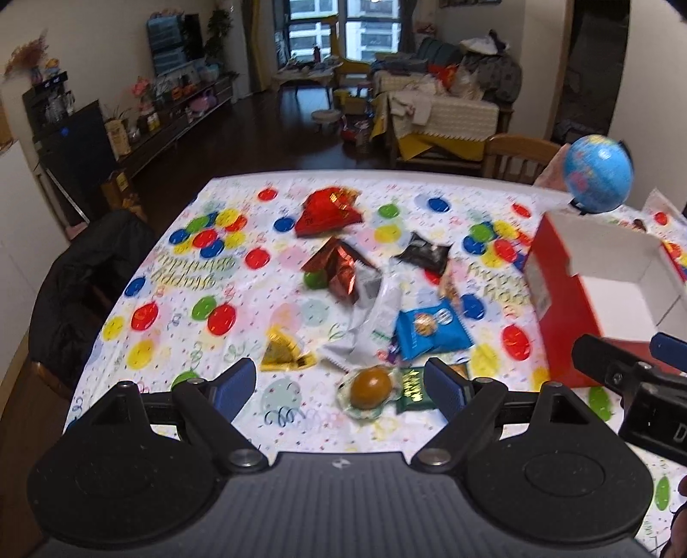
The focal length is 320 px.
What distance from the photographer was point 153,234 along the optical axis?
623mm

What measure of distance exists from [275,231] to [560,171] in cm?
85.9

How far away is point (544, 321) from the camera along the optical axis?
348mm

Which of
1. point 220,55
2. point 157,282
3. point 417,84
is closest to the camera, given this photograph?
point 157,282

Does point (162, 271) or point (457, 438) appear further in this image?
point (162, 271)

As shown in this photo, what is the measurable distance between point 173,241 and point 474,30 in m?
3.062

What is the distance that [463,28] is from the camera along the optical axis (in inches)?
87.65

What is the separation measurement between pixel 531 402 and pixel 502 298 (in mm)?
354

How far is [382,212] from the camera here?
53.7cm

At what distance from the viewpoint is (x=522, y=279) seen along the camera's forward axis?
42.2cm

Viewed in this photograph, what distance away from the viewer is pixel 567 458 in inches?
1.91

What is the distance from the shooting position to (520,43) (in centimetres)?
132.9

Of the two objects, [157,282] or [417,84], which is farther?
[417,84]

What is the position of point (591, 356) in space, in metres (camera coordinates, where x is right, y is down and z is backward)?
(0.117, 0.033, -0.113)

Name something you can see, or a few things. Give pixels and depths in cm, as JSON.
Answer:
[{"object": "red box", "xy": [571, 301], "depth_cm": 28.8}, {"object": "counter", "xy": [258, 301], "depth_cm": 40.7}]

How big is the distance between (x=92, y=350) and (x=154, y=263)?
0.588 ft

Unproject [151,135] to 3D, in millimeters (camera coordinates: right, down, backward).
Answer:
(-1644, -1308, -2221)

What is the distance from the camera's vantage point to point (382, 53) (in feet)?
11.765
